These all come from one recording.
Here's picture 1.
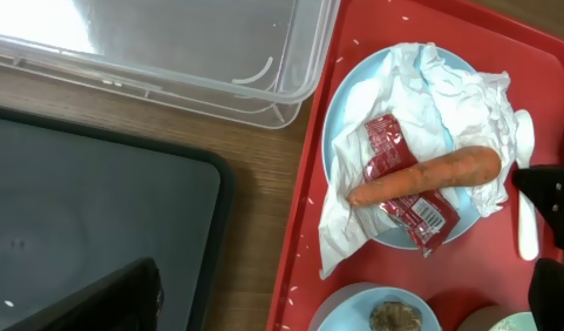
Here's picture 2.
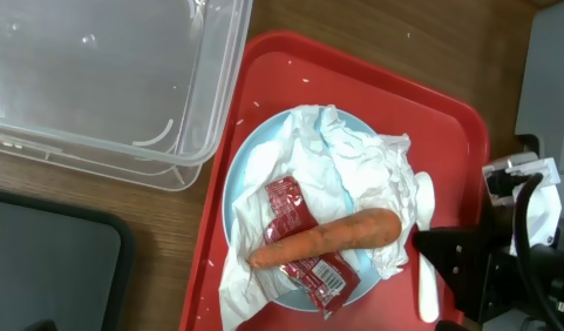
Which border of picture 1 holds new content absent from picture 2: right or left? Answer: left
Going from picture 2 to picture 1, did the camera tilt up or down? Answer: down
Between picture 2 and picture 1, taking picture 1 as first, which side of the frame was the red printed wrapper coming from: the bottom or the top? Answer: the top
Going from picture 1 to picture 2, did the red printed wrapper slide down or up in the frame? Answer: down
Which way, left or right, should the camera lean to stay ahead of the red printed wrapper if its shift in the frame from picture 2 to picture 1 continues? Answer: right
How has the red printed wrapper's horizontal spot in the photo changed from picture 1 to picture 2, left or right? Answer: left
